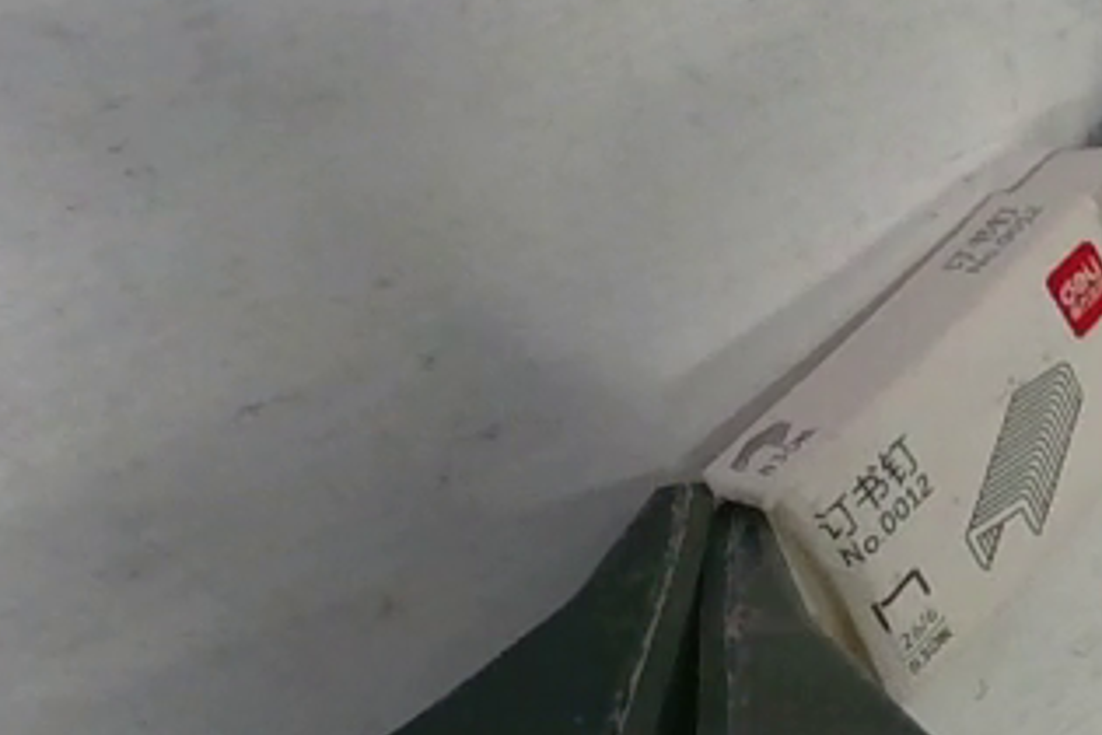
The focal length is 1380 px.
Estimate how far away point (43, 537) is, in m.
0.123
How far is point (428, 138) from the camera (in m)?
0.132
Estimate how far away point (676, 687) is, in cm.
9.5
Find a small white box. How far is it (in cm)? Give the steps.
Location: (914, 470)
Edge pixels: (890, 297), (1086, 502)
Size in the image = sqrt((1086 - 890)^2 + (502 - 297)^2) = 284 px
Real size ≈ 3.2 cm
Depth = focal length * real size / size in the image = 1380 * 3.2 / 284 = 15.5 cm
